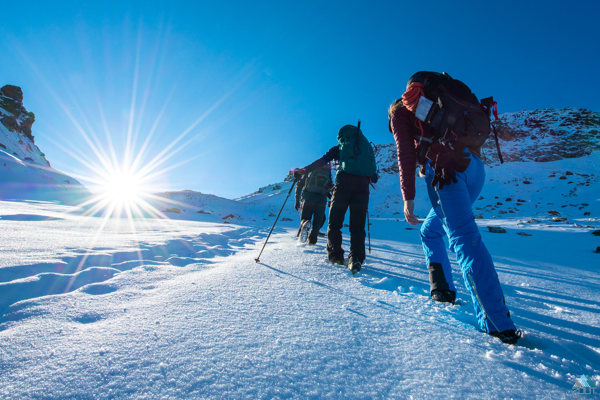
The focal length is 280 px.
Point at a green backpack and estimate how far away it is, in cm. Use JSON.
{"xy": [356, 152], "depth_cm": 262.7}
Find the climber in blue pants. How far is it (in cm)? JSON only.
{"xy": [450, 188], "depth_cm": 140.5}
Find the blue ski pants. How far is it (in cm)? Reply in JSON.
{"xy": [464, 246], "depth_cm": 132.5}
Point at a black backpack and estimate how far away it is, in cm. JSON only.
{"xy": [453, 110], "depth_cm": 143.3}
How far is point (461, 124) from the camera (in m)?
1.413
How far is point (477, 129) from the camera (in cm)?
141.9
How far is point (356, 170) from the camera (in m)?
2.613
